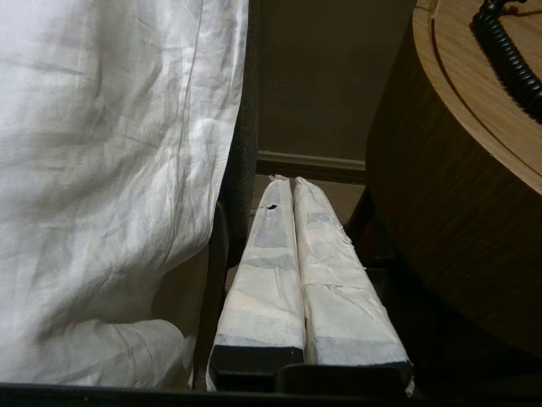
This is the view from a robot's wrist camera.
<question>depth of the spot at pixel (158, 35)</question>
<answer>Depth: 23.9 cm.</answer>
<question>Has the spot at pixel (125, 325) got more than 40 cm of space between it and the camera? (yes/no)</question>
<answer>no</answer>
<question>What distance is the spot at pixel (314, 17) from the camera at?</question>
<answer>58.7 cm or so.</answer>
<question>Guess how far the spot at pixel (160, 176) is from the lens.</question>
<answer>Looks like 22.3 cm.</answer>
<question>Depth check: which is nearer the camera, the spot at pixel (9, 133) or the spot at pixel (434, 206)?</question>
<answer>Should be the spot at pixel (9, 133).</answer>
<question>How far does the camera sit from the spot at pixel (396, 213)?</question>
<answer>About 34.7 cm from the camera.</answer>
